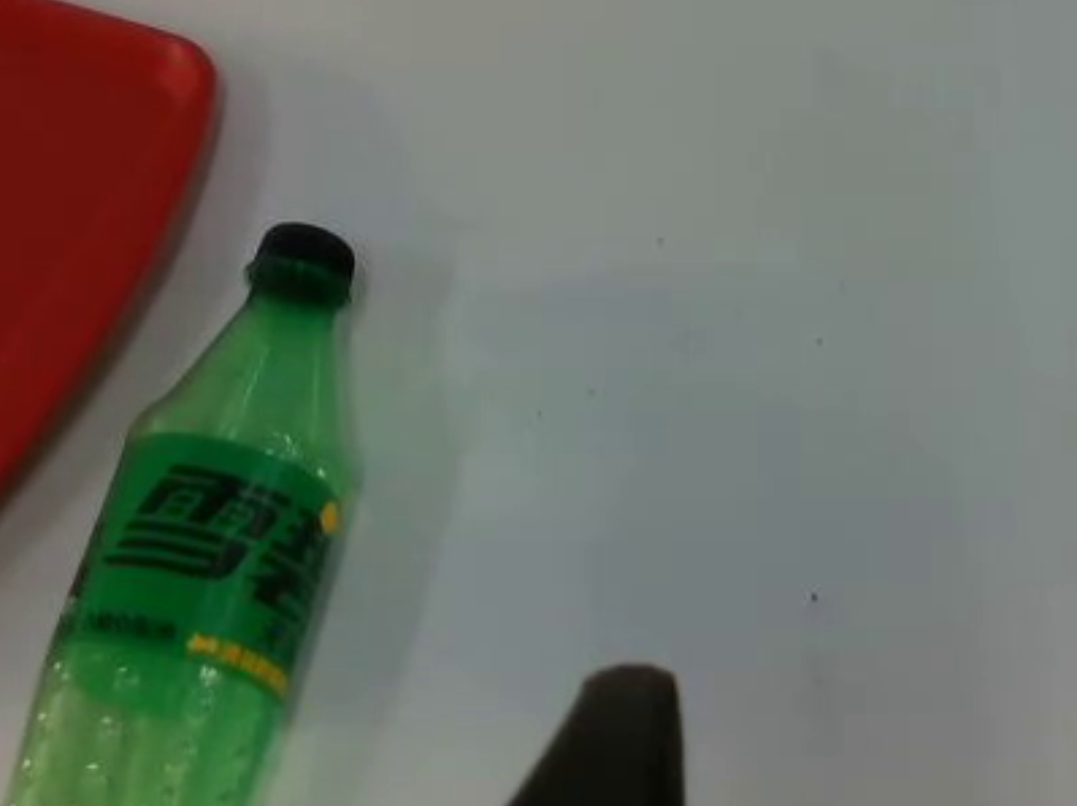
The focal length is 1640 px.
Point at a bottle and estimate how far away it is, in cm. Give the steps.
Position in the image: (190, 604)
Endpoints: (84, 560), (300, 640)
Size in the image = sqrt((300 - 84)^2 + (640 - 560)^2) = 230 px
Actual size: about 5.9 cm
Depth = focal length * actual size / size in the image = 1640 * 5.9 / 230 = 42.1 cm
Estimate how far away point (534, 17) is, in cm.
61.1
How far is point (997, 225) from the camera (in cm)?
55.7
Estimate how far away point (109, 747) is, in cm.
40.6
